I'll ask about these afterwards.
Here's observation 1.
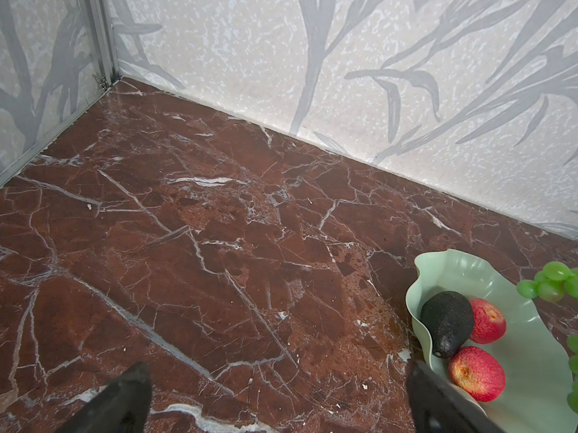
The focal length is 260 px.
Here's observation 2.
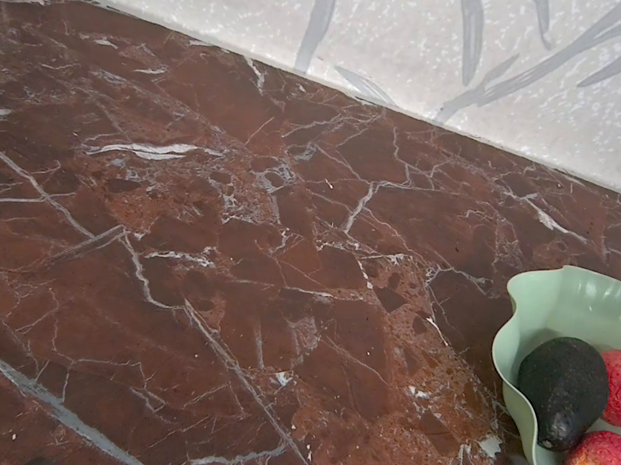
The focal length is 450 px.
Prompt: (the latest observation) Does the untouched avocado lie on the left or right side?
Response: Right.

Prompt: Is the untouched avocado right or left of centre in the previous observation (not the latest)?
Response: Right.

